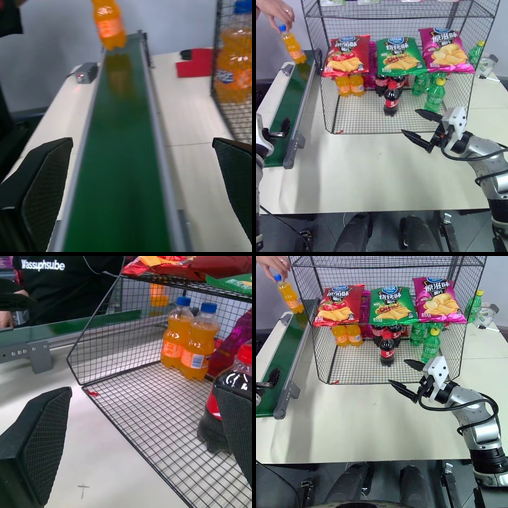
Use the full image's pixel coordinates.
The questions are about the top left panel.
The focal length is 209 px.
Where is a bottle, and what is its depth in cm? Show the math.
Location: (109, 23)
Opposite edges: (96, 26), (121, 20)
Span in pixels = √((121 − 96)² + (26 − 20)²) = 26 px
True span ≈ 6.1 cm
Distance = focal length × true span ÷ span in pixels = 209 × 6.1 ÷ 26 = 49.0 cm
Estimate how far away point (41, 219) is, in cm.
6.6
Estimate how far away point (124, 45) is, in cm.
50.4
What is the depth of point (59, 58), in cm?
83.9
